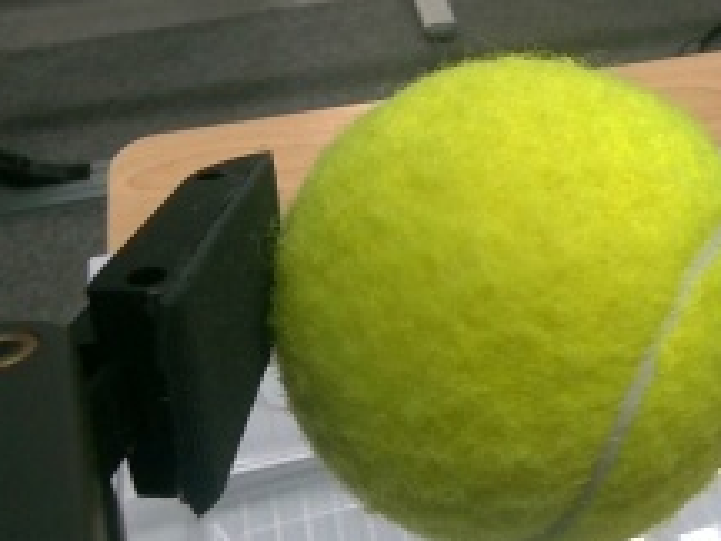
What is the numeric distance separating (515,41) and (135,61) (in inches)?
30.95

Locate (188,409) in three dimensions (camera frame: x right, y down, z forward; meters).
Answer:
(-0.017, 0.014, 0.076)

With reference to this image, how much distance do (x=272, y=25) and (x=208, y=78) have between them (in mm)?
210

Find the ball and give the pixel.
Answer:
(522, 305)

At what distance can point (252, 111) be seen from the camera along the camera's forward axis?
1429 mm

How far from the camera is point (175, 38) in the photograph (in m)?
1.580

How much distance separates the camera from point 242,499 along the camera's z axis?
259mm

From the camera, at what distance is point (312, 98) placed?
1444 mm

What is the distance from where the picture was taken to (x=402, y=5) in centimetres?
163.4

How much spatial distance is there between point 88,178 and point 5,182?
12.6 centimetres

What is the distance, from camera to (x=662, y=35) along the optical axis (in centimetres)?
153.4

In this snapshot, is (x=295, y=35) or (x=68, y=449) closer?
(x=68, y=449)

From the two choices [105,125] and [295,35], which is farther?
[295,35]

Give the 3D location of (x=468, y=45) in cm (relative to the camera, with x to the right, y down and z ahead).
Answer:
(23.5, -48.3, 153.3)

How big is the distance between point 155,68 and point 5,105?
278 mm

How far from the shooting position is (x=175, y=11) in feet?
5.383

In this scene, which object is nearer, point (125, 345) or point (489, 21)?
point (125, 345)

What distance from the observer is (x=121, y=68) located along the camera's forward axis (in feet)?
5.004
